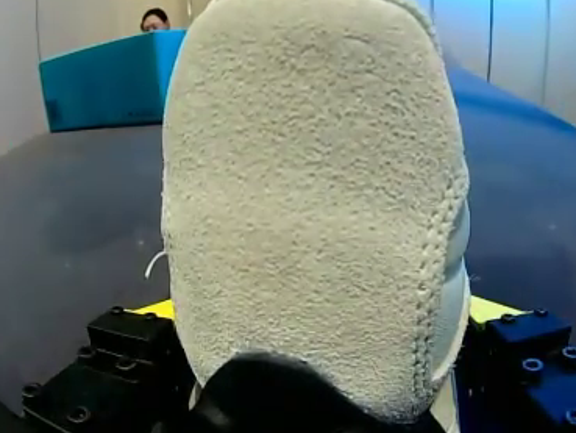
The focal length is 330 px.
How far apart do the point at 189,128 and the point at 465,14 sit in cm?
230.1

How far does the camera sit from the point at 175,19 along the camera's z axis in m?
2.367

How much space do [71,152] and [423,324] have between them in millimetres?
488

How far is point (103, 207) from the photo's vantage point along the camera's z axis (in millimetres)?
249

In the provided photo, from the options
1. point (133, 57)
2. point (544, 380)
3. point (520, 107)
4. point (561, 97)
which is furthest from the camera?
point (561, 97)

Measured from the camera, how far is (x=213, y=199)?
5.8 centimetres

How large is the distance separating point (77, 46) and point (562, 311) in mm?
2567

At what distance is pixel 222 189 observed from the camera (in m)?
0.057

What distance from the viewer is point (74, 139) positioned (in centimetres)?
44.9

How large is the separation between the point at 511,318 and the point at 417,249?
4.4cm

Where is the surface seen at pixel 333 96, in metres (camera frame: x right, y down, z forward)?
(0.007, -0.019, 0.050)

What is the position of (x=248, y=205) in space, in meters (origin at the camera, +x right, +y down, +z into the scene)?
(-0.007, -0.002, 0.056)

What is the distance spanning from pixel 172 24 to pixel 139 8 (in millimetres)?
371

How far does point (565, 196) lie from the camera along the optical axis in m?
0.201

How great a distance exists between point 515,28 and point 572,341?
2.274 metres

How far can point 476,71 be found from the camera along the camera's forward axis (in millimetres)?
1762

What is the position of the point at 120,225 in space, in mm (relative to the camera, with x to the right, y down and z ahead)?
(-124, 10, 223)

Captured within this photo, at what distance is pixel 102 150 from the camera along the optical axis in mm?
381

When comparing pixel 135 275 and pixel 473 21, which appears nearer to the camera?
pixel 135 275

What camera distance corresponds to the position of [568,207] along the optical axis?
187 millimetres

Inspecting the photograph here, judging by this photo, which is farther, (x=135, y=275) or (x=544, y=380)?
(x=135, y=275)

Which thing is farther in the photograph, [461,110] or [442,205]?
[461,110]

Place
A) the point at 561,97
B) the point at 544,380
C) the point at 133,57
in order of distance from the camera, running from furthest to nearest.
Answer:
1. the point at 561,97
2. the point at 133,57
3. the point at 544,380
